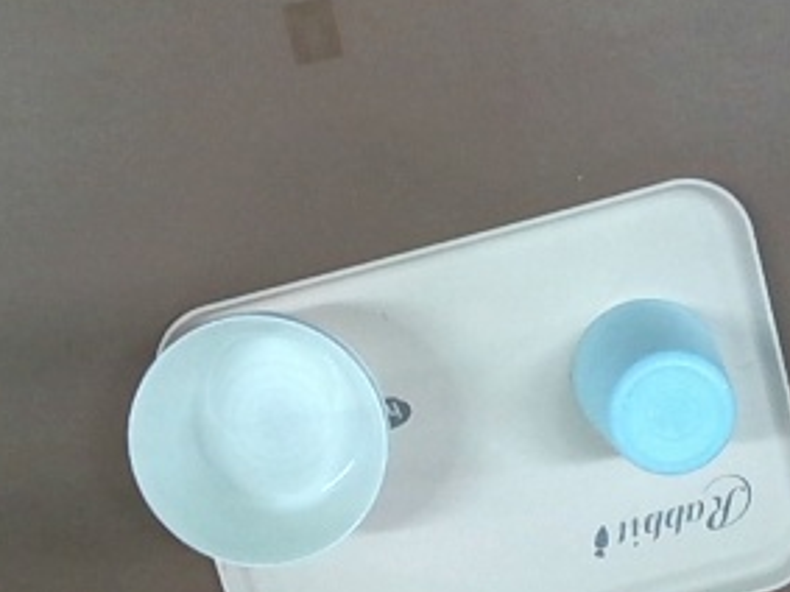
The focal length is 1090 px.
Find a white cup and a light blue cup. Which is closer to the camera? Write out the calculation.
White cup: pixel (258, 414), depth ≈ 53.7 cm
Light blue cup: pixel (649, 372), depth ≈ 46.1 cm
Compare the depths: 46.1 < 53.7
Answer: light blue cup
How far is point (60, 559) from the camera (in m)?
0.566
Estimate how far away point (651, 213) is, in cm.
54.0
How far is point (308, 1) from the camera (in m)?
0.527
